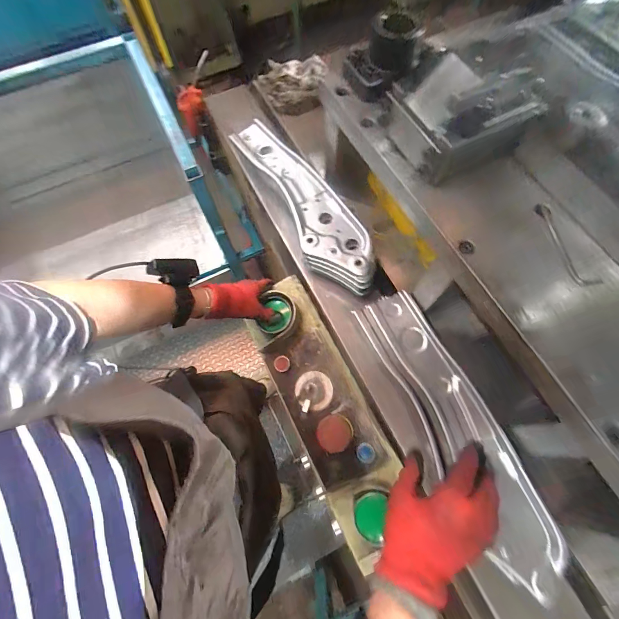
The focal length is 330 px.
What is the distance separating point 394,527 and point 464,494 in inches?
3.07

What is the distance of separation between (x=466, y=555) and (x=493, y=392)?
310 millimetres

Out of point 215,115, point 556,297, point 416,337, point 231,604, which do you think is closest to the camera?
point 231,604

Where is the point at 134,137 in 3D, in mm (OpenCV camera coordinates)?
(-658, -647, 1233)

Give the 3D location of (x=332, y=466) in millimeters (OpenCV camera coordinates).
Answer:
(39, 266, 555)

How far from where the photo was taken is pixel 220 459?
0.27 metres

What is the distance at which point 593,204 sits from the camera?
403 mm

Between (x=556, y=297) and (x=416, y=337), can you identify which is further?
(x=416, y=337)

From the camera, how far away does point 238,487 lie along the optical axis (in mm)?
351

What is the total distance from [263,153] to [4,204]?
43.52 inches

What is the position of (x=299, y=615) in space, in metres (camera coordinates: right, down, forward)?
(-0.033, 1.063, 1.138)

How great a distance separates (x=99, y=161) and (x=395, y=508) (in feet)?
4.73

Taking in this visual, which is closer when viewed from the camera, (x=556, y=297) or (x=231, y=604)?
(x=231, y=604)

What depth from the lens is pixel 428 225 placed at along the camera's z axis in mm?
570

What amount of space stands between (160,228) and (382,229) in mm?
932

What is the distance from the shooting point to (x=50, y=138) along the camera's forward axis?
42.70 inches

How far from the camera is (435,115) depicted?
0.40 meters

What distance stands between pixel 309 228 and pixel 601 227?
42.1cm

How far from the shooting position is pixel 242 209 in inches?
47.97

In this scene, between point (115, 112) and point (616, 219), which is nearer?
point (616, 219)

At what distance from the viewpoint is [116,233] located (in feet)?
3.97

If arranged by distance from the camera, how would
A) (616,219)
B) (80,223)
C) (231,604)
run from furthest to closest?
(80,223), (616,219), (231,604)

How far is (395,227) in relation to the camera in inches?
24.33
